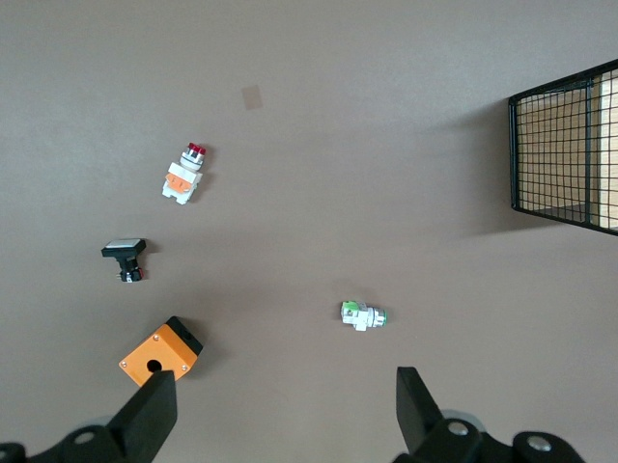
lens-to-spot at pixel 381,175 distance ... 529 millimetres
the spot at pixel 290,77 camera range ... 506 millimetres
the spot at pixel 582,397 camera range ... 590 millimetres
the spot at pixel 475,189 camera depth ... 530 millimetres
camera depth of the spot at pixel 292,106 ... 513 millimetres
